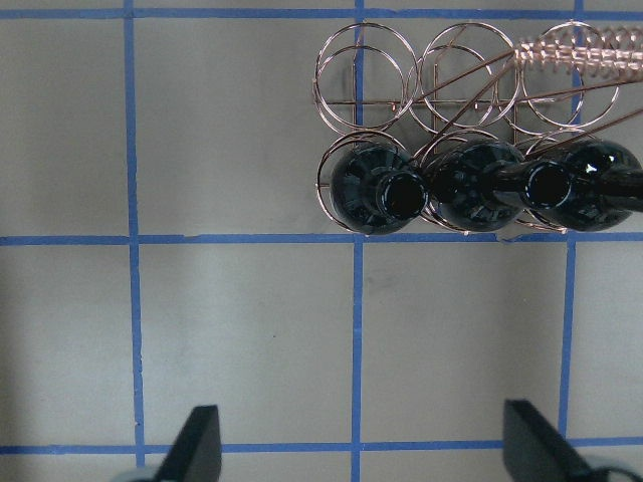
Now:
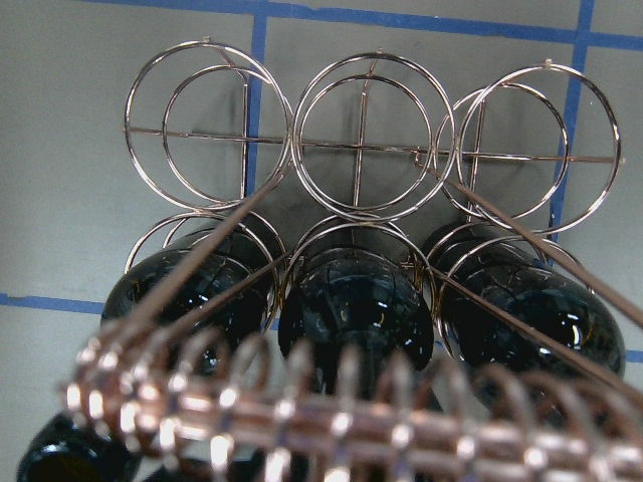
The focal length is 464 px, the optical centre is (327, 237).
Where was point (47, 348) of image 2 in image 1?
[215, 274]
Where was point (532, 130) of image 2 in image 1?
[553, 80]
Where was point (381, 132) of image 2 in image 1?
[449, 90]
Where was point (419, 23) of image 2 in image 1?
[468, 14]
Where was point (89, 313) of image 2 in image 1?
[246, 243]
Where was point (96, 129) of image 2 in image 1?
[248, 106]
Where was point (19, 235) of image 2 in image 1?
[192, 189]
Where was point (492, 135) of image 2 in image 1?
[526, 86]
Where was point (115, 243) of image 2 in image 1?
[264, 188]
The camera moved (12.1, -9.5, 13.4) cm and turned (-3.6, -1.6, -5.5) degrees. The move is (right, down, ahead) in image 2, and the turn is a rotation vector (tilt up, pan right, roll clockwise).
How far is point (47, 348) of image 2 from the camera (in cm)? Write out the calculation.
In image 1: (215, 274)
Lens distortion: small
With the camera's turn undone = (215, 274) rotated by (3.6, 1.6, 5.5) degrees = (227, 234)
Shift in x = 227 − 47 = 180 px
Pixels from centre = 227 − 327 = -100 px
Depth = (focal length × move right − pixels from centre × move ahead) ÷ shift = (464 × 12.1 − (-100) × 13.4) ÷ 180 = (5614.4 − (-1340)) ÷ 180 = 6954.4 ÷ 180 = 38.6 cm
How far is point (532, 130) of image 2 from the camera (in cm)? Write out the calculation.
In image 1: (553, 80)
Lens distortion: small
With the camera's turn undone = (553, 80) rotated by (3.6, 1.6, 5.5) degrees = (591, 68)
Shift in y = 68 − 130 = -62 px
Pixels from centre = 68 − 237 = -169 px
Depth = (focal length × move down − pixels from centre × move ahead) ÷ shift = (464 × (-9.5) − (-169) × 13.4) ÷ (-62) = (-4408 − (-2264.6)) ÷ (-62) = -2143.4 ÷ (-62) = 34.6 cm
